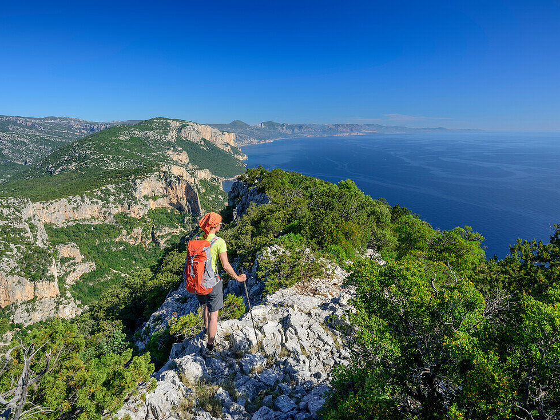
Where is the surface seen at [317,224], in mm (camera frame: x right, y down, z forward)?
(3486, 1379, 21662)

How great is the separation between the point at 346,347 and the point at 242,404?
4.97 metres

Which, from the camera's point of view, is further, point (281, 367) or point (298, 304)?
point (298, 304)

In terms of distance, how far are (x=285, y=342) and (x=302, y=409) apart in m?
3.14

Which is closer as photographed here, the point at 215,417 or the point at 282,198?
the point at 215,417

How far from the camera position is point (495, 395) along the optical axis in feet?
16.2

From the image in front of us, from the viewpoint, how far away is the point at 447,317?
20.8ft

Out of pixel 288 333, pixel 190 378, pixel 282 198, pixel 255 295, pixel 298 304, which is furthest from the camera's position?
pixel 282 198

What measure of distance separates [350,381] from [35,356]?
9.42 m

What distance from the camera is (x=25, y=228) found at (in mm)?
68661

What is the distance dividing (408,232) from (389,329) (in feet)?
71.1

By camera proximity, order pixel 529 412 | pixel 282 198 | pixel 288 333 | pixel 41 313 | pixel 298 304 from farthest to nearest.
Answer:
1. pixel 41 313
2. pixel 282 198
3. pixel 298 304
4. pixel 288 333
5. pixel 529 412

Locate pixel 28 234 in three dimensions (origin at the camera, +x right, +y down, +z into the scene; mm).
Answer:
(-68345, 6949, 68289)

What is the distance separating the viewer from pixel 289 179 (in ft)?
173

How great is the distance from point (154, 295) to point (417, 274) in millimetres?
34764

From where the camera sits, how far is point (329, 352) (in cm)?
1049

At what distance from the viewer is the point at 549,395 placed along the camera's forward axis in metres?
4.97

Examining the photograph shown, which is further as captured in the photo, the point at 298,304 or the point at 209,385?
the point at 298,304

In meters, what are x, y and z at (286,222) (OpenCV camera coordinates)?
(0.82, 1.50, 26.80)

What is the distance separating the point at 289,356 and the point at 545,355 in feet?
26.3

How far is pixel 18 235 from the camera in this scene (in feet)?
217

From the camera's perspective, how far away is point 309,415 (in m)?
7.35

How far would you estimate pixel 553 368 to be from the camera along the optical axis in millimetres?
5131
